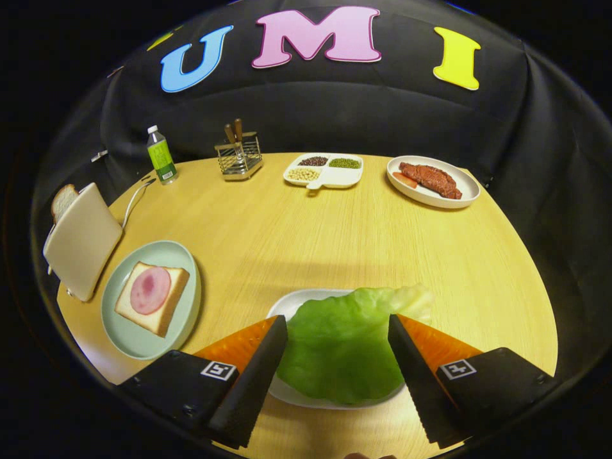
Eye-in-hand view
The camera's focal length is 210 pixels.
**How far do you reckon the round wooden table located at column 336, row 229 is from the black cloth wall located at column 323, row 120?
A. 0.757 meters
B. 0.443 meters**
B

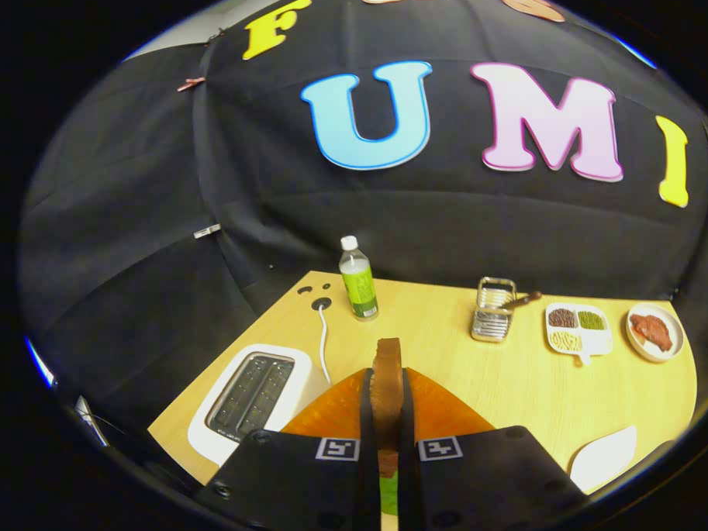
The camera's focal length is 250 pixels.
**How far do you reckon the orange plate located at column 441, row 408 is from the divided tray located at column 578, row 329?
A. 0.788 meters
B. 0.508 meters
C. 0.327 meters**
B

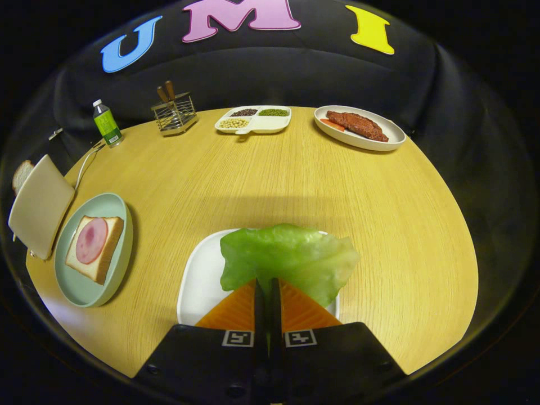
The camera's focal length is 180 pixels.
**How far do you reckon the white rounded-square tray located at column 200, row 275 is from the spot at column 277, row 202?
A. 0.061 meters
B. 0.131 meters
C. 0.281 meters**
B

